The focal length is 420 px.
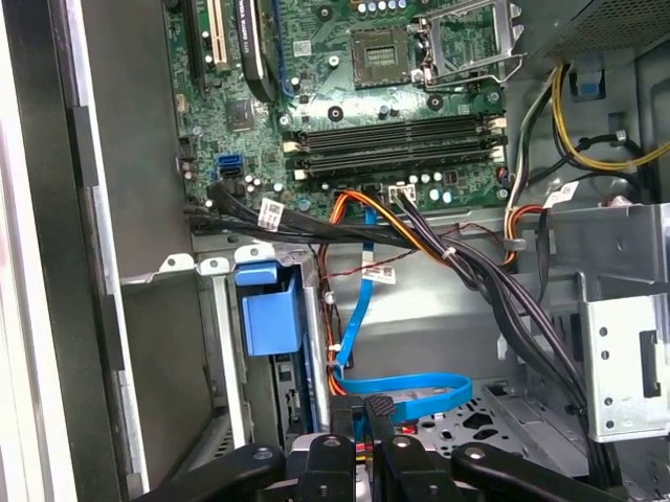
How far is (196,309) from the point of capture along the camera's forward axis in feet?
1.074

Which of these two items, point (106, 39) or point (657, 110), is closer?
point (106, 39)

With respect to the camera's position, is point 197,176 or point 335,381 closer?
point 335,381

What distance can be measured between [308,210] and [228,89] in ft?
0.364

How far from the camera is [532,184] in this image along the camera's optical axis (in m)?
0.323

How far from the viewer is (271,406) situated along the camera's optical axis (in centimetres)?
18.8

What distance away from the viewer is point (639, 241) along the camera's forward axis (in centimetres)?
18.6

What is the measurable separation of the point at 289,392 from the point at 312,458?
86 mm

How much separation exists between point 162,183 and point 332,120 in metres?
0.132

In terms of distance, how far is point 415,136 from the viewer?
31.1 cm

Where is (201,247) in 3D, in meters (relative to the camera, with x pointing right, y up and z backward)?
(-0.104, 0.007, -0.331)

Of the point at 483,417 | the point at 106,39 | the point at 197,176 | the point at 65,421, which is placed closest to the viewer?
the point at 65,421

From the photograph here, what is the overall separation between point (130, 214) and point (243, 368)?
107 mm

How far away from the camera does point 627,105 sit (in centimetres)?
32.0

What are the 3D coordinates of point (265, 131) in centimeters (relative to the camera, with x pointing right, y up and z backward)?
(-5.1, 9.5, -31.7)

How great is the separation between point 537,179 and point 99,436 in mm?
326

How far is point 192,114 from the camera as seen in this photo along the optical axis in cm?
31.8

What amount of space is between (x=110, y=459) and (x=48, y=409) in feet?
0.796

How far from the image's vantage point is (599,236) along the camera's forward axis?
21.3 centimetres

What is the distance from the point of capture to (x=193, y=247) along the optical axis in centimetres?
32.8

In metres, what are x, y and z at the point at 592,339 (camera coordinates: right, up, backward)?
(0.110, -0.036, -0.174)

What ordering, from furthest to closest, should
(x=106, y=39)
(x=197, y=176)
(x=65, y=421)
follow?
(x=197, y=176) > (x=106, y=39) > (x=65, y=421)

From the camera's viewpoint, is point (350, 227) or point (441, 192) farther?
point (441, 192)
